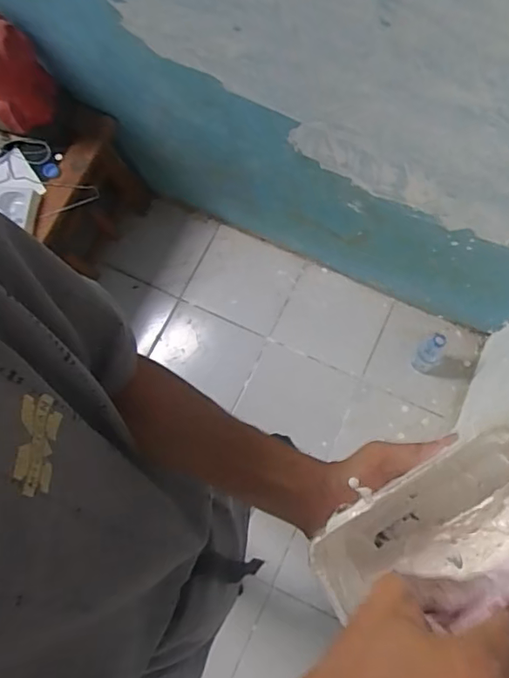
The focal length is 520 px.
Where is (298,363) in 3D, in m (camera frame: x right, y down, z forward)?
(0.130, 0.066, 1.463)

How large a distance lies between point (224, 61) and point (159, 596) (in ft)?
2.54

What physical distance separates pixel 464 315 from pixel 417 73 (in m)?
0.80

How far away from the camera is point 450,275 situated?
1.17 metres

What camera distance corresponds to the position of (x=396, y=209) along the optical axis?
1017 mm

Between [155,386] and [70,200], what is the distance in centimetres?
89.3

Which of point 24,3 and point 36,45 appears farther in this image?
point 36,45

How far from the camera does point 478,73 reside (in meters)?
0.63

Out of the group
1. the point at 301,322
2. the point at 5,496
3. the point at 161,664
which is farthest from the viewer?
the point at 301,322

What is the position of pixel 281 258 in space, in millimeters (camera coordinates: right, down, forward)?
(83, -238, 1504)

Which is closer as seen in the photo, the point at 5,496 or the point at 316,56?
the point at 5,496

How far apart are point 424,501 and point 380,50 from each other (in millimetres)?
601

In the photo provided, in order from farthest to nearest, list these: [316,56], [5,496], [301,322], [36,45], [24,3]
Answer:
[301,322]
[36,45]
[24,3]
[316,56]
[5,496]

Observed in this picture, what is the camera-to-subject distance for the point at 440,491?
34.8 cm

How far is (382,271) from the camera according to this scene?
1.33m

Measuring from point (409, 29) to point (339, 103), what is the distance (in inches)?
8.00

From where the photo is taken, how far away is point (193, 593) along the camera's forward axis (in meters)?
0.53

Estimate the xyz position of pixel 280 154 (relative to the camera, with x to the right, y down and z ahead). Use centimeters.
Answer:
(5.5, -37.0, 102.4)

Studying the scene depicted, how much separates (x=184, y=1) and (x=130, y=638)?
2.615ft

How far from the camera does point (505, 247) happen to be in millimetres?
951

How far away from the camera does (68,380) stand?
33.5 cm

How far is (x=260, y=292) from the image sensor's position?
1.51 m

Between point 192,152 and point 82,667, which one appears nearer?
point 82,667
